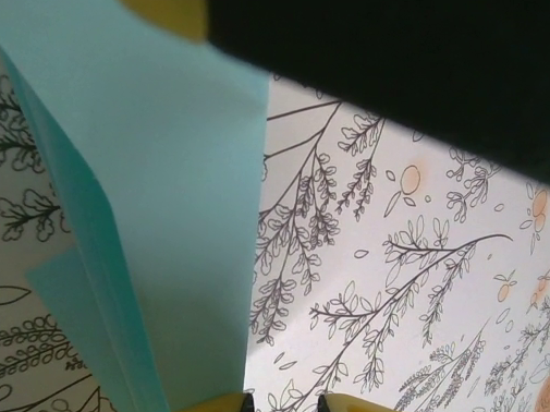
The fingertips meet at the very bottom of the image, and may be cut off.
1. Which way should you move, and how far in each direction, so you point directly at the light-turquoise paper located at <160, 112>?
2.2 cm to the left and 6.2 cm up
2. The light-turquoise paper located at <160, 112> — depth?
7.3 cm
